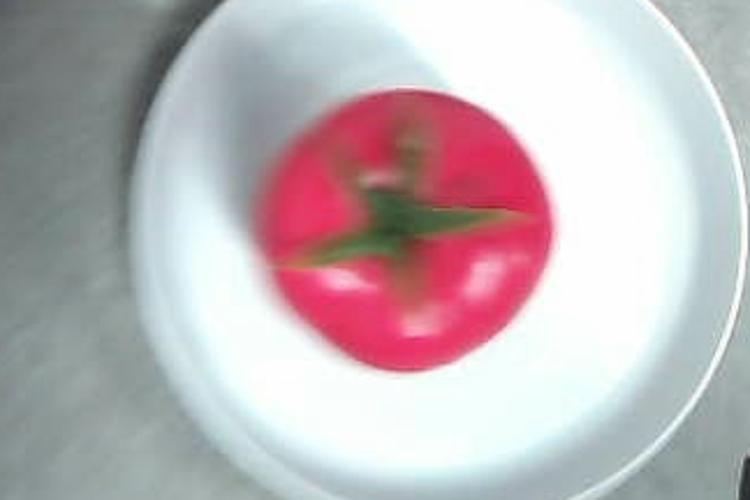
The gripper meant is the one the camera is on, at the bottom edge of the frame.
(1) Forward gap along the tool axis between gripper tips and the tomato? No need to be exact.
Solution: 16 centimeters
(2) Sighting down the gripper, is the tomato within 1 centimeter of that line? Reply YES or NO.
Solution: NO
